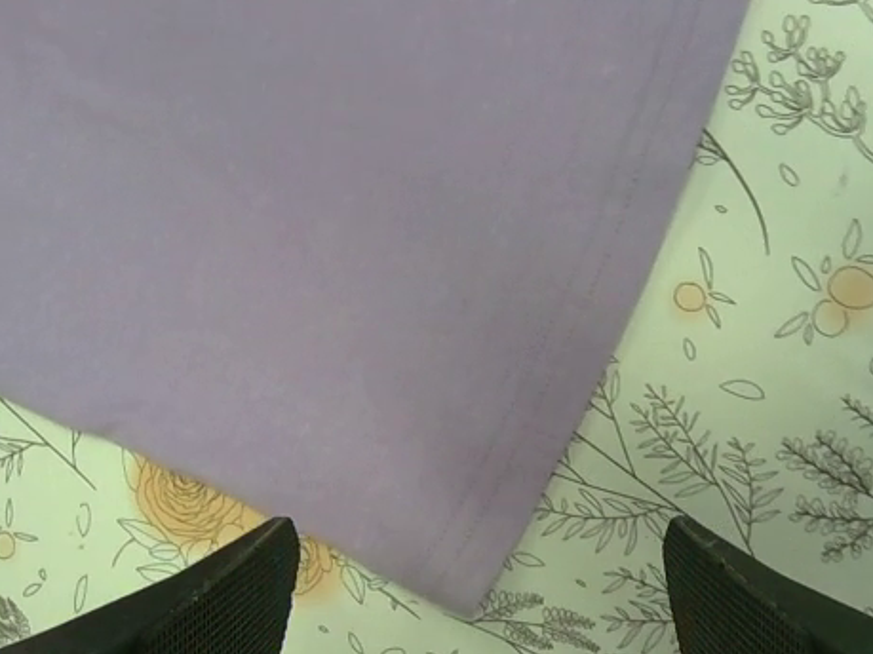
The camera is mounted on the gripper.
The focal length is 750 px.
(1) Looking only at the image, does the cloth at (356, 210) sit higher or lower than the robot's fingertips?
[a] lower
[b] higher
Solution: b
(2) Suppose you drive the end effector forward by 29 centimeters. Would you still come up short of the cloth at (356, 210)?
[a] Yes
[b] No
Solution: b
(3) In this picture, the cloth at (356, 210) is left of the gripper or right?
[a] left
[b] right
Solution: a
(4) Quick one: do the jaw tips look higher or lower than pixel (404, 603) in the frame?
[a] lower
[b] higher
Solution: b
